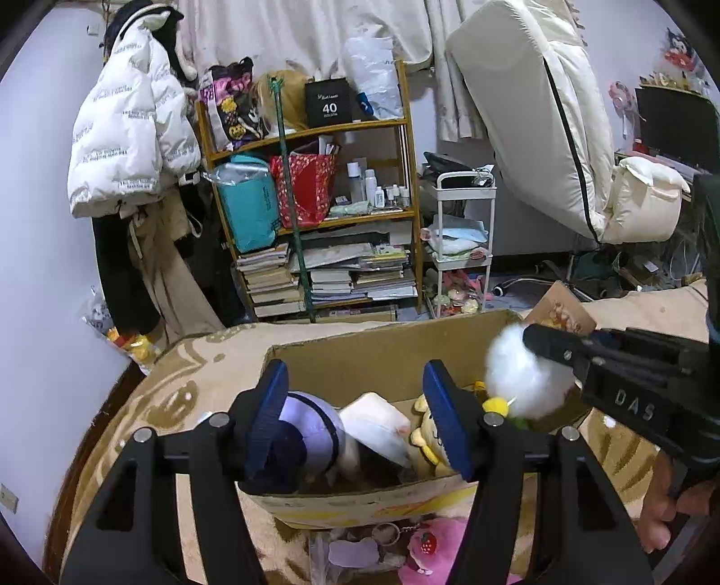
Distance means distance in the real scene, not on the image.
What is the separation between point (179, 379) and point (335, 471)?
334 mm

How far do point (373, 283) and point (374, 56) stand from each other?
0.846 meters

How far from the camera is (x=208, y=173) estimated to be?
28.78 inches

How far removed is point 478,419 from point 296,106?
971mm

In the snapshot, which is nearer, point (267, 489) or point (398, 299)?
point (267, 489)

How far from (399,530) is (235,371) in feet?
1.013

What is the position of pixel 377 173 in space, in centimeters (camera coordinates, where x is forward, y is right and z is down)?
(105.1, 8.7, -48.8)

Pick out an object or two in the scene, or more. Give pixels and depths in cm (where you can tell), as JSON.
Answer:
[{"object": "purple cap", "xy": [310, 432], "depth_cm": 16.1}, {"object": "open cardboard box", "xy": [382, 333], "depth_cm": 24.6}, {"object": "white trolley", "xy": [464, 243], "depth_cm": 82.7}, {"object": "full wooden shelf", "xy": [363, 220], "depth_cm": 91.7}, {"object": "yellow plush", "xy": [427, 432], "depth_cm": 22.4}, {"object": "pink plush", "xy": [432, 553]}]

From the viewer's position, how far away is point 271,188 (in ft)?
2.724

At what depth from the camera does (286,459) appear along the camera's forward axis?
0.445ft

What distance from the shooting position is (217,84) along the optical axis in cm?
59.8

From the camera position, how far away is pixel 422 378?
0.924 feet

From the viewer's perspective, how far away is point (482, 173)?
70.6 cm

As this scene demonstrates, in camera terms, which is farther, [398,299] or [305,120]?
[398,299]

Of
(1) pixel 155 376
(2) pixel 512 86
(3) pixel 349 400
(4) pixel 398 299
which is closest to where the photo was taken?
(3) pixel 349 400

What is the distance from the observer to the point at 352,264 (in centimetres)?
102.6

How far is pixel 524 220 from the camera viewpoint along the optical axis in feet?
3.890

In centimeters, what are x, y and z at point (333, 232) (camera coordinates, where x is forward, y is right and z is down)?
(98.7, -8.1, -21.9)
